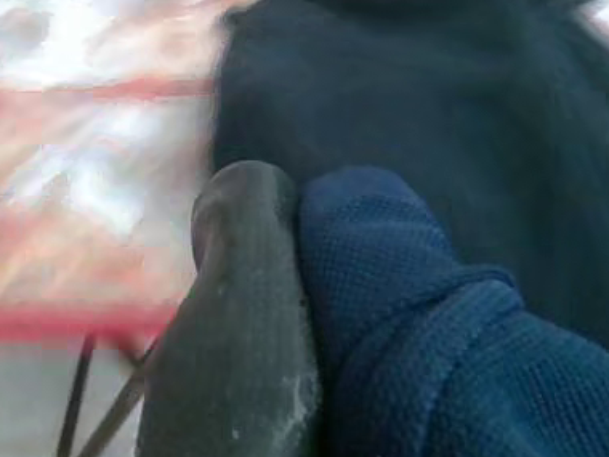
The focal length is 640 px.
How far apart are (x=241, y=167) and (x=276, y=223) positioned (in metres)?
0.018

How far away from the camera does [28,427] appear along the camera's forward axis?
950 mm

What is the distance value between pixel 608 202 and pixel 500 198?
2.9cm

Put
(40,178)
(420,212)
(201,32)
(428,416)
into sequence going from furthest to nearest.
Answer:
(201,32) → (40,178) → (420,212) → (428,416)

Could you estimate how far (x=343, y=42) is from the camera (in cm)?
24.8

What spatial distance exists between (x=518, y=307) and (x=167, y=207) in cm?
15.6

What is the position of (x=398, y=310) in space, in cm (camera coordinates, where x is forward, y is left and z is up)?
(6.5, -0.9, -0.8)

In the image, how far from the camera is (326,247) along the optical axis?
76 mm

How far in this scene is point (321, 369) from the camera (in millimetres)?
66

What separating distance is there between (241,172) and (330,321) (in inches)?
1.36

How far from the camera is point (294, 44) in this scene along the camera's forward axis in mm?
252

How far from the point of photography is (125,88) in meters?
0.274

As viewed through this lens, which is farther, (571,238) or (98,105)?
(98,105)

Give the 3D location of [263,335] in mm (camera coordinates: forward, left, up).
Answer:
(64, 4, -10)

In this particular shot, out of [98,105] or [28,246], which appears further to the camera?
[98,105]

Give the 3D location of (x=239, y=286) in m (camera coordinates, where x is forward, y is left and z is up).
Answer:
(0.068, 0.007, -0.006)

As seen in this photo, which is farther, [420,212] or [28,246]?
[28,246]

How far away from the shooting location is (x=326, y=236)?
3.08 inches

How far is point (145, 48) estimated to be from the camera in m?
0.295

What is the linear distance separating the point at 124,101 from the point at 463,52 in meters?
0.138

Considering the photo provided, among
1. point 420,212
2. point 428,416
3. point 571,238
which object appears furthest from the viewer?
point 571,238

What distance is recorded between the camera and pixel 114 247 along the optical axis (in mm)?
200
